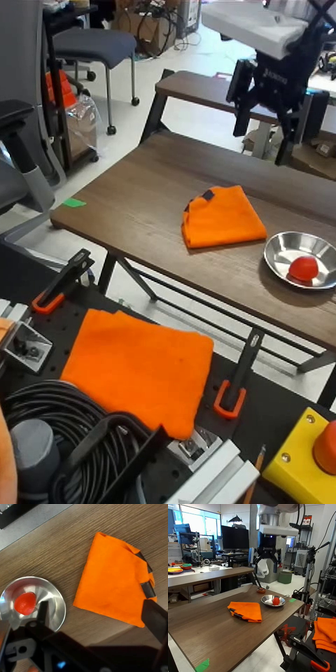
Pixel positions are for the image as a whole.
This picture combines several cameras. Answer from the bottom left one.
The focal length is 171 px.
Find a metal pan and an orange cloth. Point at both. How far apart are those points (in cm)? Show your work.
Metal pan: at (56, 604), depth ≈ 37.6 cm
Orange cloth: at (112, 581), depth ≈ 36.0 cm
Offset in the image plane ≈ 12.9 cm
Depth offset = 37.6 − 36.0 = 1.6 cm
Straight-line distance = √(offset in the image plane² + depth offset²) = √(12.9² + 1.6²) = 13.0 cm
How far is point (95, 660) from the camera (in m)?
0.074
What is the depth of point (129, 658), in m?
0.087
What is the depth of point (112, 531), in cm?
34.2
